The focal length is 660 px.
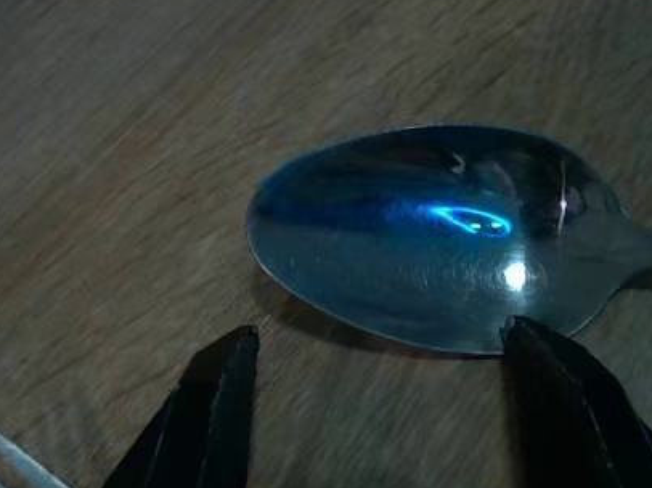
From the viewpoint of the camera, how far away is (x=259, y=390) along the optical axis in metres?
0.122

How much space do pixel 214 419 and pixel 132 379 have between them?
5.2 centimetres

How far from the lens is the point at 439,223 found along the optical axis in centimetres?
10.8

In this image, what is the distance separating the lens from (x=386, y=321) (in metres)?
0.111

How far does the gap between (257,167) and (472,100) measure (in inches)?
2.06

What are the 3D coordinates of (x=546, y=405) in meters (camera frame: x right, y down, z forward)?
(0.031, 0.023, 0.092)

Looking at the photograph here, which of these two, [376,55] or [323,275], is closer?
[323,275]

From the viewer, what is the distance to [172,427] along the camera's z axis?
82 mm

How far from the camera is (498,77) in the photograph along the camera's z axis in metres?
0.154

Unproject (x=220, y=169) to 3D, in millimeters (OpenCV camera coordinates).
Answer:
(-25, -18, 157)

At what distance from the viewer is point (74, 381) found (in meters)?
0.132

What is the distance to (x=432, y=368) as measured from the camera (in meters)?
0.117

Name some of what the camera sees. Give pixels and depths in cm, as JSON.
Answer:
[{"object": "steel spoon", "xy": [437, 238], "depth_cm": 10.8}]

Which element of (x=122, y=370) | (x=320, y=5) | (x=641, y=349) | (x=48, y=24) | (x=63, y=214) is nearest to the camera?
(x=641, y=349)

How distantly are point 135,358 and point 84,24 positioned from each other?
12.6cm

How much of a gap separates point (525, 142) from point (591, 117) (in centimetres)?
3.7

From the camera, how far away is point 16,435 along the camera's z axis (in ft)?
0.417
